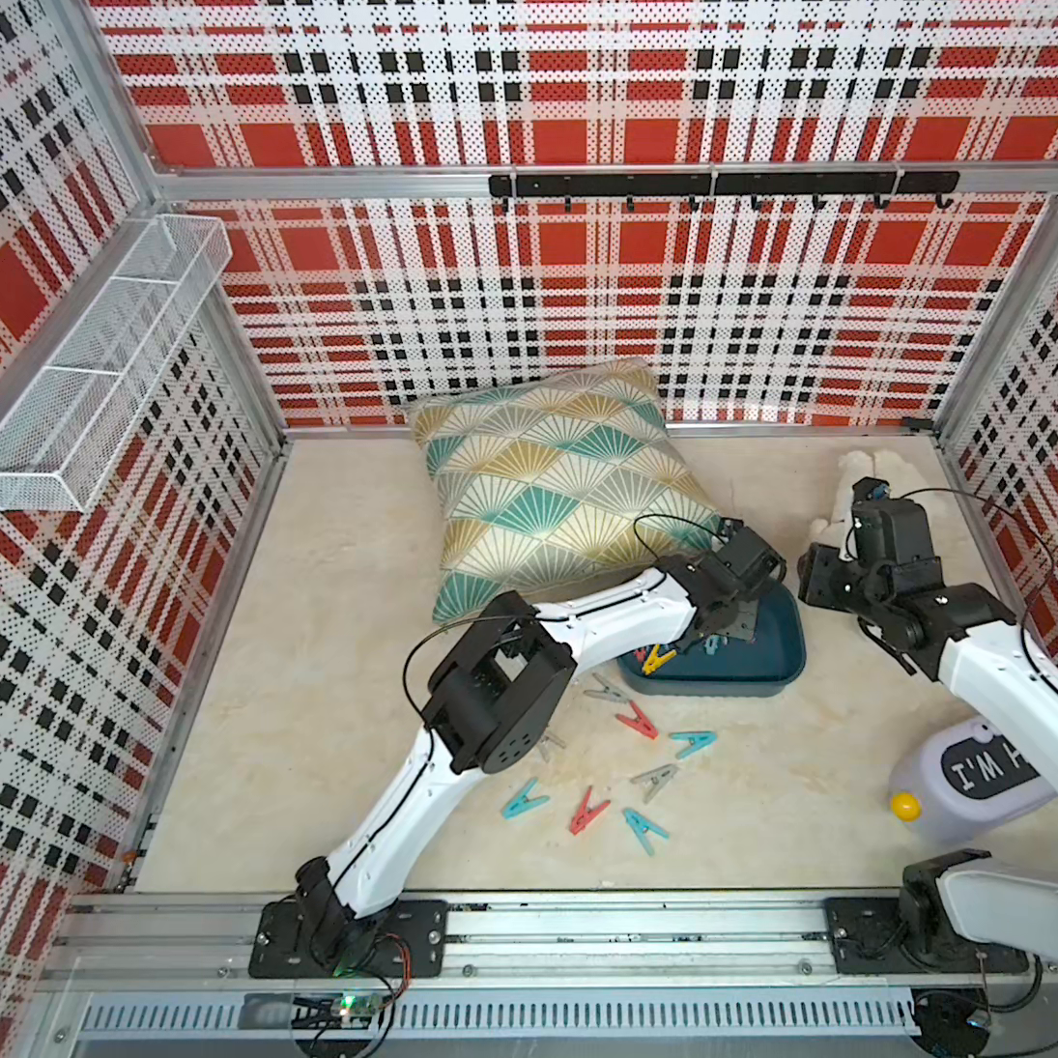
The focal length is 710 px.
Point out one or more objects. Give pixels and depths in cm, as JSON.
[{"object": "metal base rail", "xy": [536, 978], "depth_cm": 74.0}, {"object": "white wire mesh shelf", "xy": [62, 441], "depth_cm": 70.6}]
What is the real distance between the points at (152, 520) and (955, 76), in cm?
114.7
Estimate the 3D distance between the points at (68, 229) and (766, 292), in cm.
91.2
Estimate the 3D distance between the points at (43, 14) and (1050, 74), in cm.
113.4
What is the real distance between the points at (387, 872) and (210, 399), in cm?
78.6
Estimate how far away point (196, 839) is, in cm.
83.3
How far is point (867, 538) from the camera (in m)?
0.664
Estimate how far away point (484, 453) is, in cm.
98.5
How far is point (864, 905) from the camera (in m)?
0.766
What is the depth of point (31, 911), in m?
0.725
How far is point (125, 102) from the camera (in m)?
0.837
